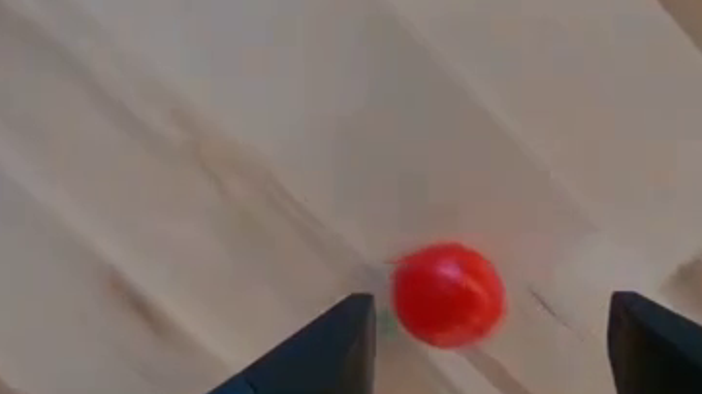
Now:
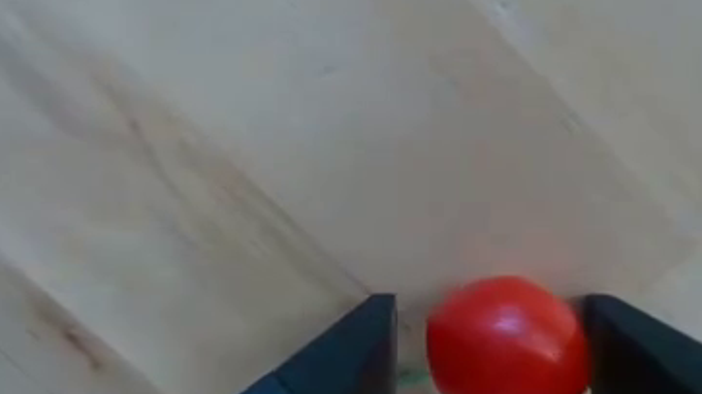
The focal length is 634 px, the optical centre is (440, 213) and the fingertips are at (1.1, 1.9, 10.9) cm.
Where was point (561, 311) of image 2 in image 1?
[489, 268]
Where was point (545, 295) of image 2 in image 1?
[478, 256]
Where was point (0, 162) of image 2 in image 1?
[94, 171]
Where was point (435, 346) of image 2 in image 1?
[398, 292]
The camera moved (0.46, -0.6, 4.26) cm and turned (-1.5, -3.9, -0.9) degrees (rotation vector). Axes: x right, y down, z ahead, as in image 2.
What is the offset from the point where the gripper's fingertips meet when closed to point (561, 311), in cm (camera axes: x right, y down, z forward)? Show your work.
In image 1: (489, 268)
Lens distortion: small
Without the rotation = (489, 268) rotated by (1.5, 3.9, 0.9) degrees = (532, 253)
Disparity in y = 253 - 311 = -58 px
Pixels from centre = 253 - 213 = 40 px
Depth = (focal length * move down - pixels from centre * move ahead) / disparity = (634 * (-0.6) - 40 * 4.26) / (-58) = (-380.4 - 170.4) / (-58) = -550.8 / (-58) = 9.5 cm
Right of the camera = (x - centre x) * depth / focal length = (561 - 440) * 9.5 / 634 = 1.8 cm
Down from the camera = (y - centre y) * depth / focal length = (311 - 213) * 9.5 / 634 = 1.5 cm
From the fingertips = (right, down, depth) - fingertips = (1.8, 1.5, 9.5) - (1.1, 1.9, 10.9) = (0.7, -0.4, -1.4) cm
Between the fingers? yes
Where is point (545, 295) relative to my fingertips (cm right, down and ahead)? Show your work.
In image 1: (478, 256)
Lens distortion: small
Without the rotation = (478, 256) rotated by (1.5, 3.9, 0.9) degrees = (521, 241)
Disparity in y = 241 - 295 = -54 px
Pixels from centre = 241 - 213 = 28 px
Depth = (focal length * move down - pixels from centre * move ahead) / disparity = (634 * (-0.6) - 28 * 4.26) / (-54) = (-380.4 - 119.28) / (-54) = -499.68 / (-54) = 9.3 cm
Right of the camera = (x - centre x) * depth / focal length = (545 - 440) * 9.3 / 634 = 1.5 cm
Down from the camera = (y - centre y) * depth / focal length = (295 - 213) * 9.3 / 634 = 1.2 cm
From the fingertips = (right, down, depth) - fingertips = (1.5, 1.2, 9.3) - (1.1, 1.9, 10.9) = (0.4, -0.7, -1.6) cm
Between the fingers? maybe
